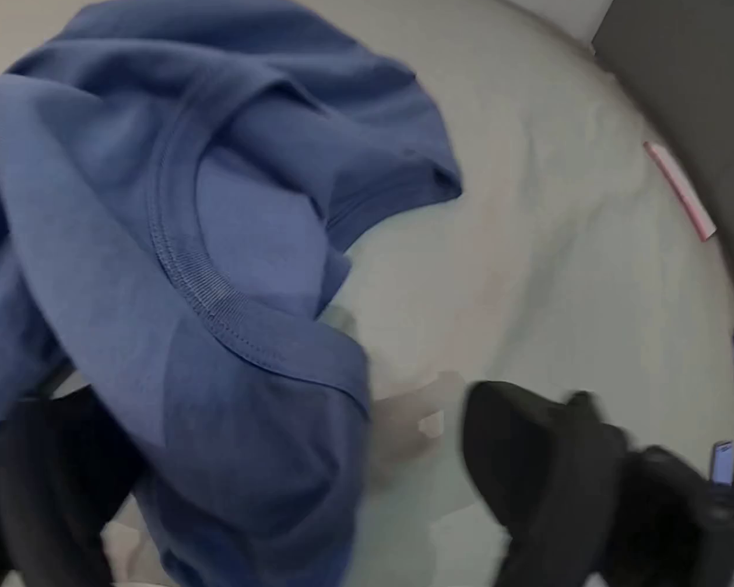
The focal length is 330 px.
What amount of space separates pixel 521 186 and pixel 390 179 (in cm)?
11.4

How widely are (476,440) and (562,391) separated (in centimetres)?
8.8

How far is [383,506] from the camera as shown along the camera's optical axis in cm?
10.9

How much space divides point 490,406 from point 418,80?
0.25 metres

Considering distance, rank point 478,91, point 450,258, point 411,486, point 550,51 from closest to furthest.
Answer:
1. point 411,486
2. point 450,258
3. point 478,91
4. point 550,51

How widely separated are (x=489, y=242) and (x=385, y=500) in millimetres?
137

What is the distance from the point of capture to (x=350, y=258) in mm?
143

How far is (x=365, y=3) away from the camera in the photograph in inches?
11.86

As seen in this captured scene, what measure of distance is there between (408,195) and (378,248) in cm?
3.7

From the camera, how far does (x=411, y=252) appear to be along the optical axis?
0.517ft

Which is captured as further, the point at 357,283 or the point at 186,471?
the point at 357,283

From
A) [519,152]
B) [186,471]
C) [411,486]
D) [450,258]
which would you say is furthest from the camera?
[519,152]

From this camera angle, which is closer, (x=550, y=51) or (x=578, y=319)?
(x=578, y=319)

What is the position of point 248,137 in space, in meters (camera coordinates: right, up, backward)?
(-0.048, 0.064, -0.119)

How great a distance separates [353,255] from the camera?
147mm

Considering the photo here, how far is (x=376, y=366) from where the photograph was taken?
13.0 cm

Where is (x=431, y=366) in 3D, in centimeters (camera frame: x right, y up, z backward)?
(2.7, -3.1, -13.7)

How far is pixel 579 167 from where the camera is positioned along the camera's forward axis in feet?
0.87

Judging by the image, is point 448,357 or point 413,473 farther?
point 448,357

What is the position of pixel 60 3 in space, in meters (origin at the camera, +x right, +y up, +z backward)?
(-0.351, 0.332, -0.157)

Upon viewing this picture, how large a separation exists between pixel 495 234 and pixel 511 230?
0.047 ft

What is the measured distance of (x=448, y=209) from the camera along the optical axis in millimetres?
178

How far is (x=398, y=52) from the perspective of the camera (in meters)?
0.25
